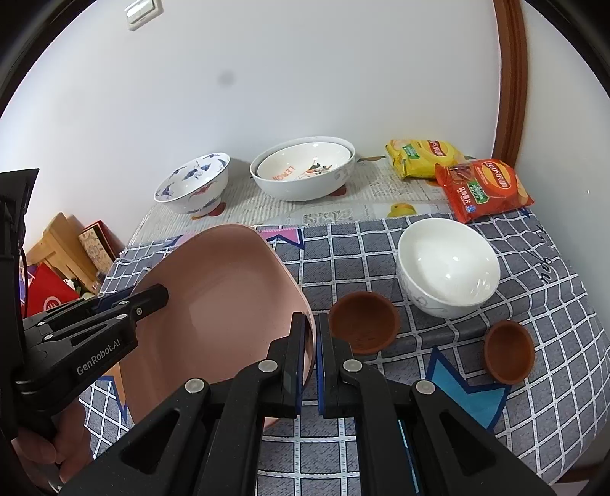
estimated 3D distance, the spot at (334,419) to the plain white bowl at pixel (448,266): 21.5 cm
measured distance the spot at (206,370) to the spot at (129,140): 63.0 cm
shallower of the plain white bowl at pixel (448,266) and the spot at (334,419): the spot at (334,419)
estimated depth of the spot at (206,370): 13.2 cm
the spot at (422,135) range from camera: 45.5 cm
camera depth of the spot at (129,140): 41.9 cm
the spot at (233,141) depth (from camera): 46.9 cm
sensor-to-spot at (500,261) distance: 25.2 cm
